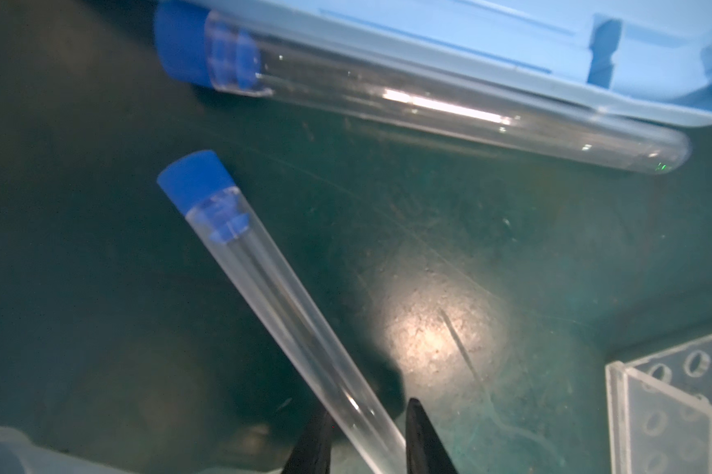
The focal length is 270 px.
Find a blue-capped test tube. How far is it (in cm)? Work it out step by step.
Pixel: (278, 289)
Edge pixels: (269, 332), (312, 300)
Apparent size = sqrt((312 - 269)^2 + (332 - 300)^2) = 54 px
Physical size: about 1.6 cm
Depth = focal length * physical size / apparent size = 270 * 1.6 / 54 = 8.0 cm
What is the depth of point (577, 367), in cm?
10.9
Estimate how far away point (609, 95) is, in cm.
8.7
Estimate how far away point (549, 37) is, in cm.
8.5
